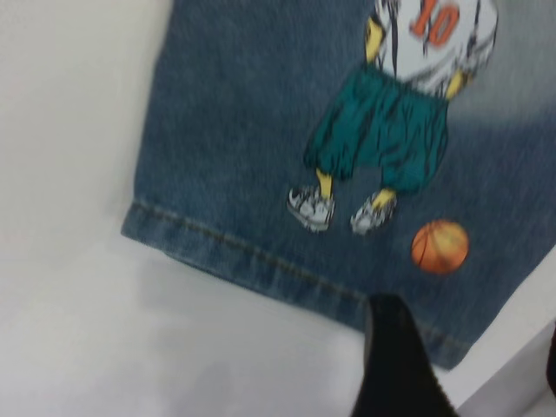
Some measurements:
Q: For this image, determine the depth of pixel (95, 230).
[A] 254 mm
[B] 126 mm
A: [A] 254 mm
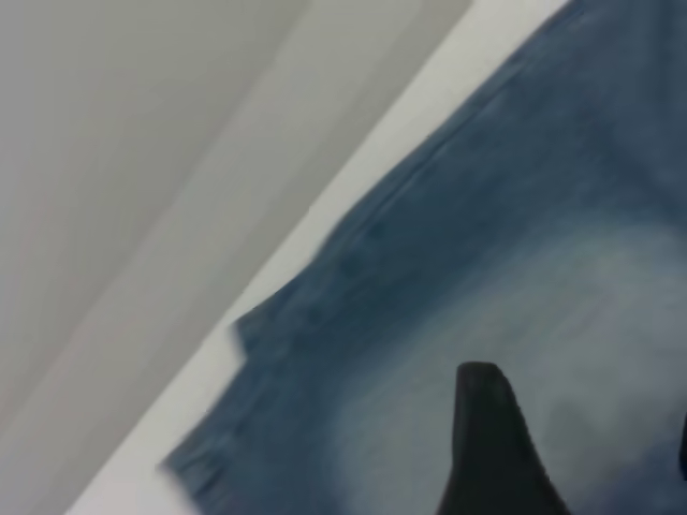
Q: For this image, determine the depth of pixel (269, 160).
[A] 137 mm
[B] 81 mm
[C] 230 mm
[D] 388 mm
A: [D] 388 mm
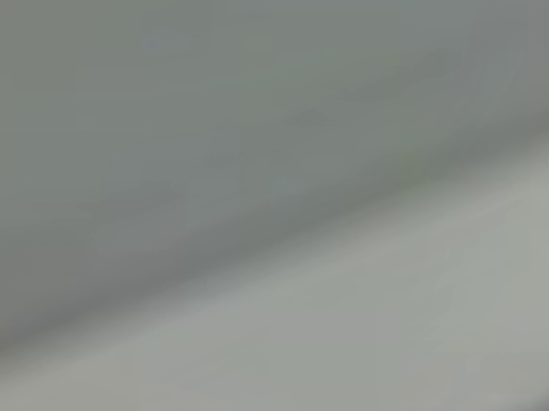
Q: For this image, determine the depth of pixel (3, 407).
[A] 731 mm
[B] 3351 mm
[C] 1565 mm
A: [A] 731 mm
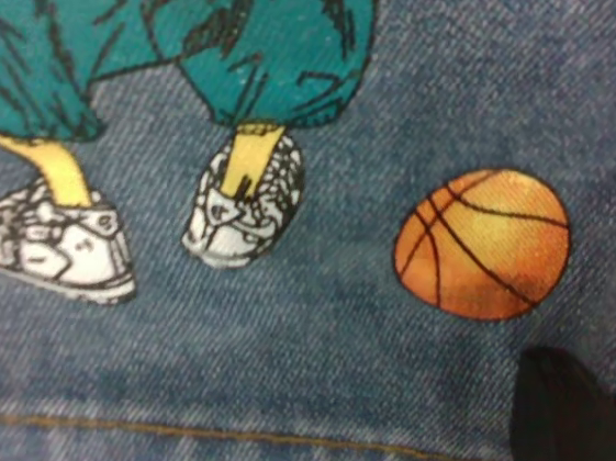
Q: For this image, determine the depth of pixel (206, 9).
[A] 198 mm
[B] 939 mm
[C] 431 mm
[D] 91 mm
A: [D] 91 mm
